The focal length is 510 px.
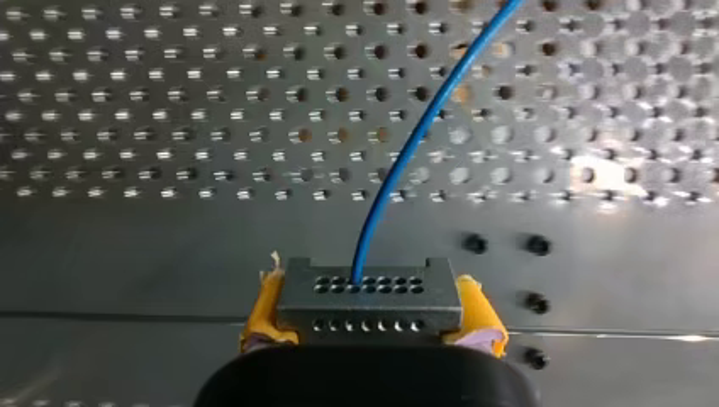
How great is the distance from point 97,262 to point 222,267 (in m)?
0.069

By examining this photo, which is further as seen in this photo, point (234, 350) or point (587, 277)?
point (234, 350)

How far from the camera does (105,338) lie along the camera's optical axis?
0.932ft

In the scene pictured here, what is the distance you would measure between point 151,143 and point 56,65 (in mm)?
61

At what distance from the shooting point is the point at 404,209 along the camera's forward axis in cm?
25.8

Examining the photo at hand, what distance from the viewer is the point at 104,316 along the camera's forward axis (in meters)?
0.282

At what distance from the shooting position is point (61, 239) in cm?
27.6

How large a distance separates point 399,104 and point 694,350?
19.3 centimetres

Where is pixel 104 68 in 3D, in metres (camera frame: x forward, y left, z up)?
(0.259, 0.130, 0.075)

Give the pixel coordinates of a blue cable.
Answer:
[411, 146]

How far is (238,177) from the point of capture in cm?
26.2

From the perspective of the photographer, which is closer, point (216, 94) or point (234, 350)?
point (216, 94)

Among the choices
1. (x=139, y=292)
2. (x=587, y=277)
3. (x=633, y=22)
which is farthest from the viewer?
(x=139, y=292)

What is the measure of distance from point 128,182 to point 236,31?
0.096 meters

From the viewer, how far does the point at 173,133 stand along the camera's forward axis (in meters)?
0.262

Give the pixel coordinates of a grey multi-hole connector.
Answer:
(370, 294)

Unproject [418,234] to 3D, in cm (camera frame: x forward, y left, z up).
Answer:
(26.0, -2.9, -0.9)

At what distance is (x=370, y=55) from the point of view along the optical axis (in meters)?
0.248

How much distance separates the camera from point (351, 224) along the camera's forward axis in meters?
0.262
